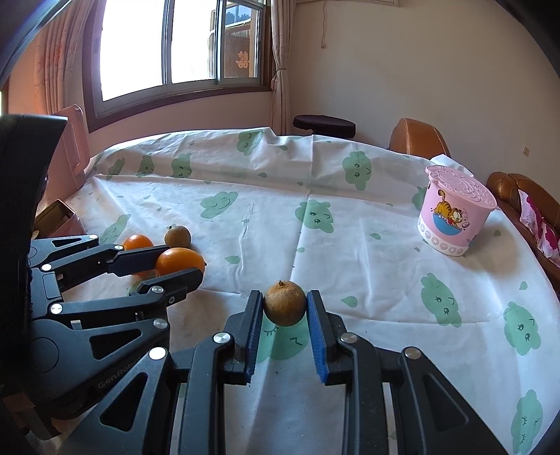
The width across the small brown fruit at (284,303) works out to 0.024 m.
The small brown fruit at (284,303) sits 0.109 m from the camera.
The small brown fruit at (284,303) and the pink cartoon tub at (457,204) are 0.207 m apart.
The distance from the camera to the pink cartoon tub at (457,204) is 0.169 m.
